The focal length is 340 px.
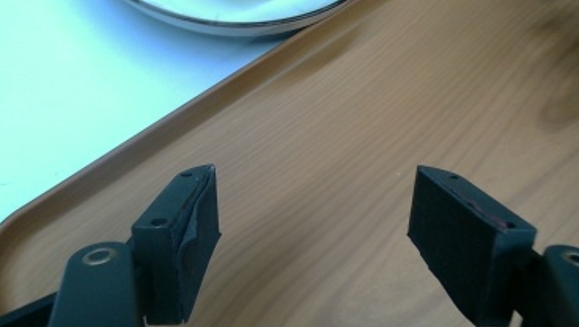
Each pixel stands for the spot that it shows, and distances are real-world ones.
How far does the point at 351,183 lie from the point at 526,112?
0.12m

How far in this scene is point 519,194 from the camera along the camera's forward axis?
0.18m

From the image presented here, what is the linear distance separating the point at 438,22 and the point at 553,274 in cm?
19.2

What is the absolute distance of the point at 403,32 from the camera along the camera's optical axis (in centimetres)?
20.8

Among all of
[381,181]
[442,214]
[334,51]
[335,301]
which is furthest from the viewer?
[334,51]

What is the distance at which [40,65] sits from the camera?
0.557ft

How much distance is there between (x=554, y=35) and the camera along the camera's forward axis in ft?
0.74

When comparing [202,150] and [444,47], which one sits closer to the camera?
[202,150]

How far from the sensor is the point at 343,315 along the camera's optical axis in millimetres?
149

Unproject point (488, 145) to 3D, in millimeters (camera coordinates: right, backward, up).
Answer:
(109, -190, 10)

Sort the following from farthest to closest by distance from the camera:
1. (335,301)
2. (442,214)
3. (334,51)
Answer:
(334,51), (335,301), (442,214)

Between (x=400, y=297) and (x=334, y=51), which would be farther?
(x=334, y=51)

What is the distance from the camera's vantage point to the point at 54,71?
0.17m

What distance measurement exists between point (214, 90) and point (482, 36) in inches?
6.68

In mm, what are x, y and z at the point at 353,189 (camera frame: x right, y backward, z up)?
(31, -170, -13)

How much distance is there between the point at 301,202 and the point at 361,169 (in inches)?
1.41

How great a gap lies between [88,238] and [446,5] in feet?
0.79

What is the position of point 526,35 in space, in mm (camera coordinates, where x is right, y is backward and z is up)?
(151, -221, 81)

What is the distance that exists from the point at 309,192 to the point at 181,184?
88 millimetres

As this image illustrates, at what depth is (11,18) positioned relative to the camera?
176mm

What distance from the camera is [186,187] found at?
3.33 inches

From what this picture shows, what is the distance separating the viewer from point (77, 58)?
6.84 inches
